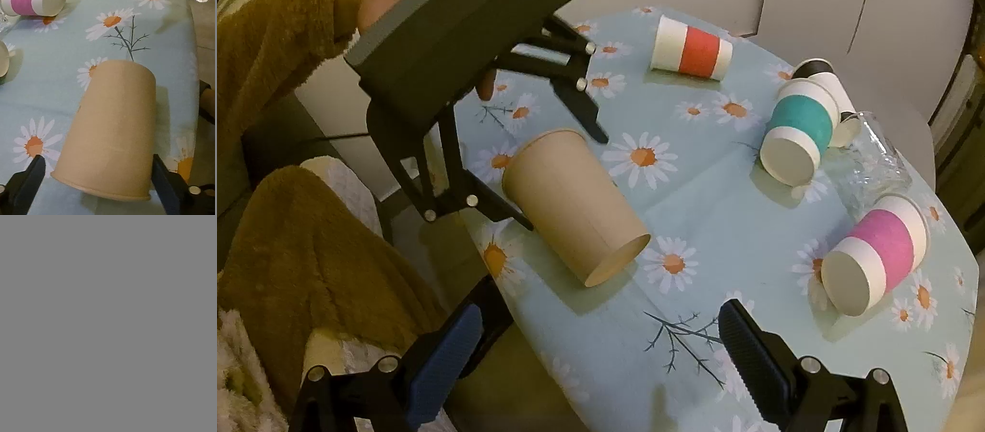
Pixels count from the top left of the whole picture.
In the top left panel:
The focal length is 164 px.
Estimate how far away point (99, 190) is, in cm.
7.4
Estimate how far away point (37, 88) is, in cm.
17.9
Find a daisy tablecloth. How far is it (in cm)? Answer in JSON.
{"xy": [49, 75], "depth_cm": 18.0}
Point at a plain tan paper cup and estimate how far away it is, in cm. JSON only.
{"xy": [113, 128], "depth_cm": 8.8}
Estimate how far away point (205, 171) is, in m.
0.453
